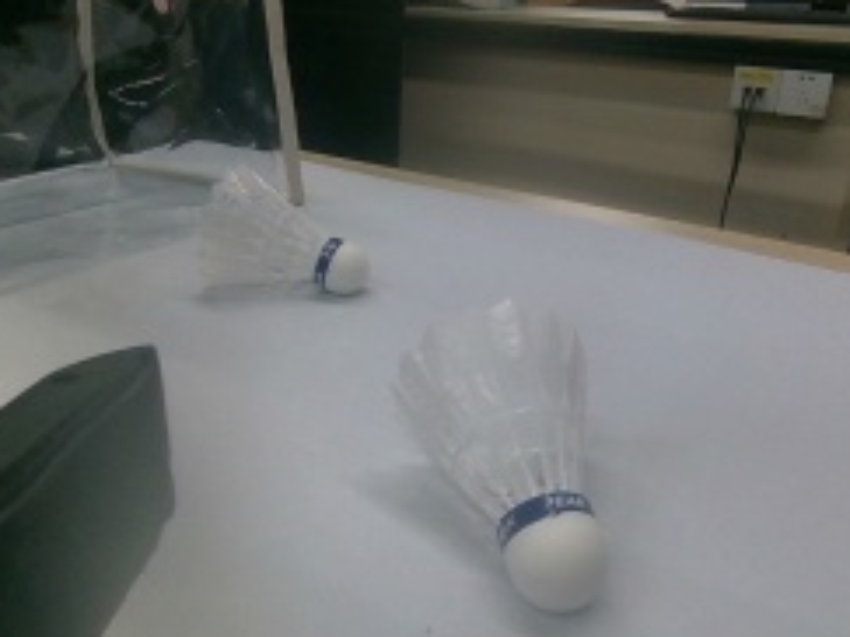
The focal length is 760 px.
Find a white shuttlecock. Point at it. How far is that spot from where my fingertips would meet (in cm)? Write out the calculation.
Where the fingertips would meet: at (527, 379), depth: about 11.2 cm
White shuttlecock: at (491, 379), depth: about 22.9 cm
Ahead = object depth - fingertip depth = 22.9 - 11.2 = 11.7 cm
Right of the fingertips: about -0.1 cm
Down from the fingertips: about 0.9 cm
Total distance = sqrt(ahead^2 + right^2 + down^2) = sqrt(11.7^2 + (-0.1)^2 + 0.9^2) = 11.7 cm
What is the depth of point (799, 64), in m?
1.18
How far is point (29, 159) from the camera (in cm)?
39.9
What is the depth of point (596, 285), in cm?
40.2
